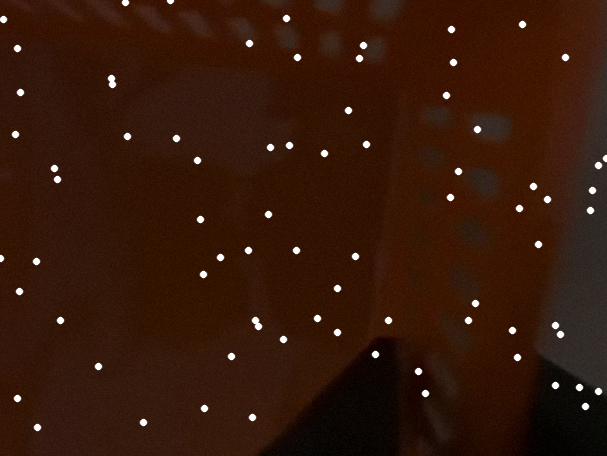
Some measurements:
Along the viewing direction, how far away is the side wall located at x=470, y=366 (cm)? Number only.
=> 8.5
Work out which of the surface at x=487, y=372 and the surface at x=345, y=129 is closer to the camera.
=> surface at x=487, y=372
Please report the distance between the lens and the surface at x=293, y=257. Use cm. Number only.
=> 13.2
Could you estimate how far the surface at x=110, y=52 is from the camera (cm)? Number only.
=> 13.0
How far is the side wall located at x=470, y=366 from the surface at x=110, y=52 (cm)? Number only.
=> 9.3
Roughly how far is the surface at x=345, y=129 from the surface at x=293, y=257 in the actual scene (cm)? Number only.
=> 2.9
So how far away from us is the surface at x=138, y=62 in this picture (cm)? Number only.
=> 12.9
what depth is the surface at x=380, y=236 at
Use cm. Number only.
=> 12.8
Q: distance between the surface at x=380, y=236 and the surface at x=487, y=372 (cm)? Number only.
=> 5.1
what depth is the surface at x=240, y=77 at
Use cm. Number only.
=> 12.7
